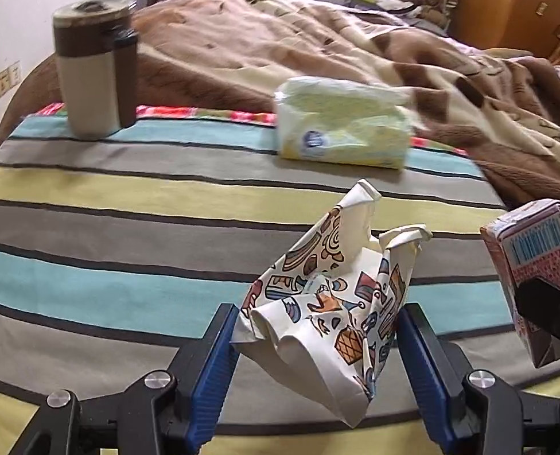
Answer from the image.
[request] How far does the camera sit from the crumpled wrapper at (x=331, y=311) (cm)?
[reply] 10.0cm.
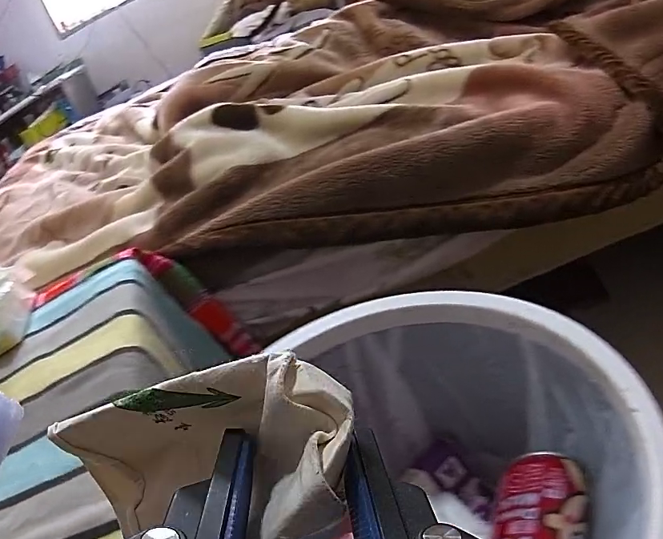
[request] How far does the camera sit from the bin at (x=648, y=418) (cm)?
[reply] 17.0cm.
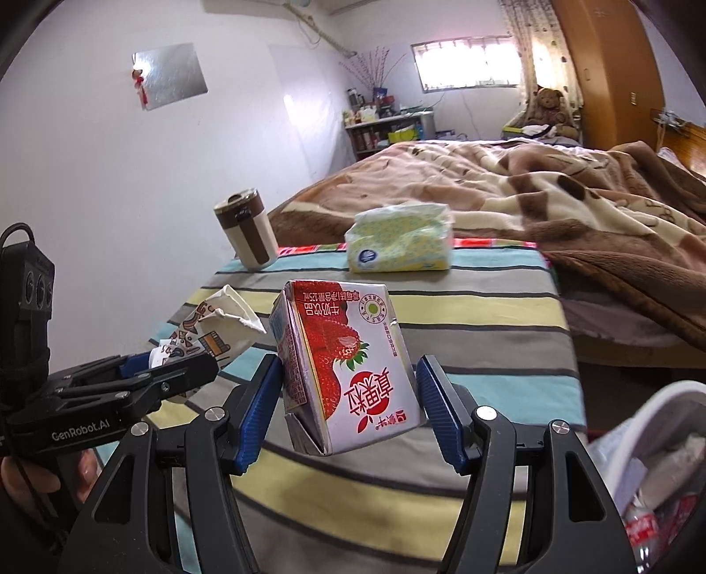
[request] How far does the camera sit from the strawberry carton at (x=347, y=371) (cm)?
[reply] 10.4cm.
